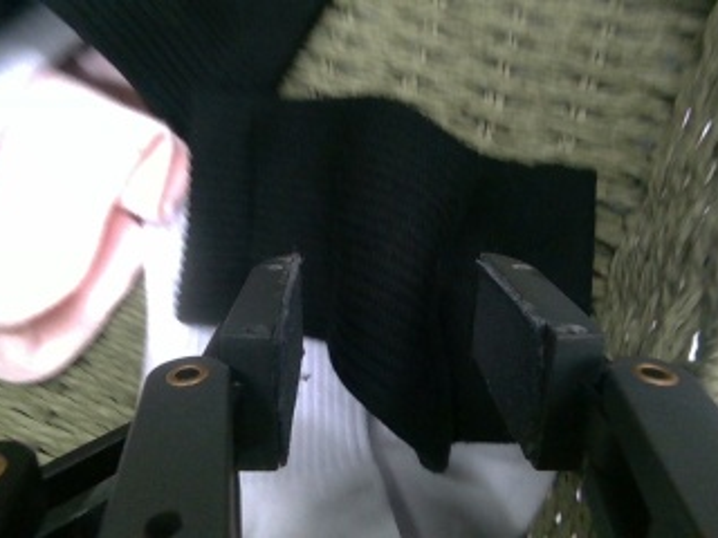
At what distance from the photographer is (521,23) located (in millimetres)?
164

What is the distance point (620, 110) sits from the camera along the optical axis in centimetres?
16.0

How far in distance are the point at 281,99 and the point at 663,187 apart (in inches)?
4.71

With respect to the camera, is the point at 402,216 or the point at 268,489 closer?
the point at 402,216

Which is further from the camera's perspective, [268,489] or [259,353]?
[268,489]

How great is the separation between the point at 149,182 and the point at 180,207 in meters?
0.012

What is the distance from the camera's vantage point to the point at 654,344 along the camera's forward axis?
12.5cm

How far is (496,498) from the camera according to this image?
151mm

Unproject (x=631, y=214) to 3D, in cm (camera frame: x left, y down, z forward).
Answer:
(-8.7, -1.8, 15.6)

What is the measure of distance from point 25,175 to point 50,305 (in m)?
0.042

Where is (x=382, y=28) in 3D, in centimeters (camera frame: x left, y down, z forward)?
(-0.8, -8.2, 16.5)

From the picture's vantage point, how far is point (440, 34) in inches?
6.47

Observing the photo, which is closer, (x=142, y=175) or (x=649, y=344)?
(x=649, y=344)

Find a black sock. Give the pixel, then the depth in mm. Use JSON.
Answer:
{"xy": [382, 214], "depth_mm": 140}

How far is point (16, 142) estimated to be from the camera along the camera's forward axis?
15.2 cm

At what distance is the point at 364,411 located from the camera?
0.154 meters

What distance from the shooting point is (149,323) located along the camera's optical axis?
6.33 inches

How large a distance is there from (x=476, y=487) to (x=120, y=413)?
0.119m
